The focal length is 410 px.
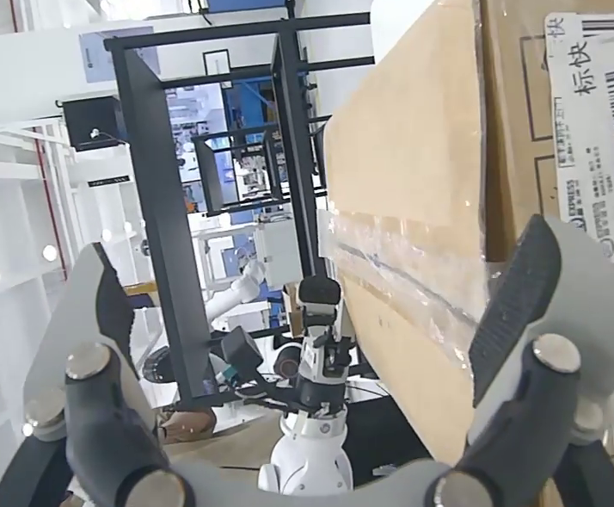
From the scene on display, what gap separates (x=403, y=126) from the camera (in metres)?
0.189

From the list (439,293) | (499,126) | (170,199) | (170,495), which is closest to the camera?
(170,495)

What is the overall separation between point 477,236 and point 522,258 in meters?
0.052

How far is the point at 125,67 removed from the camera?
764mm

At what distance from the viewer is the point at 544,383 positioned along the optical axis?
0.070 metres

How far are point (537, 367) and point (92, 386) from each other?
0.078 m

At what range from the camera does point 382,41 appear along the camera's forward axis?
0.666 metres

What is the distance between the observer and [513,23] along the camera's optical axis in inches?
4.75

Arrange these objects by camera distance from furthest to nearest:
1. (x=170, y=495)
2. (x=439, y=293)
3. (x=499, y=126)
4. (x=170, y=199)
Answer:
(x=170, y=199)
(x=439, y=293)
(x=499, y=126)
(x=170, y=495)

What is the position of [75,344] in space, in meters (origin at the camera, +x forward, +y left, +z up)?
(0.089, 0.047, -0.018)

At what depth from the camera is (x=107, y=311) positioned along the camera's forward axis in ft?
0.322

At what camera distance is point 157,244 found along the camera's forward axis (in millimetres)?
846

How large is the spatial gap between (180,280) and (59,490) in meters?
0.884

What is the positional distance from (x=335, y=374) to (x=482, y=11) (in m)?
0.411

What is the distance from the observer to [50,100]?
10.897ft

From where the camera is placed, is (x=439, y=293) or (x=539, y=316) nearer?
(x=539, y=316)

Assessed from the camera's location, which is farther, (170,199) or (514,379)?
(170,199)

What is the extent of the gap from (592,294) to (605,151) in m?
0.083

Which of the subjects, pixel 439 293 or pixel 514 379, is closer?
pixel 514 379

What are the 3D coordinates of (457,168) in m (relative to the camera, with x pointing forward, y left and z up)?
(0.147, -0.055, 0.030)

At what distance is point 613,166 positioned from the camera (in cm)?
13.3

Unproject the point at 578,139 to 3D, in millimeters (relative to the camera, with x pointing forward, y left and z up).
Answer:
(130, -91, 37)
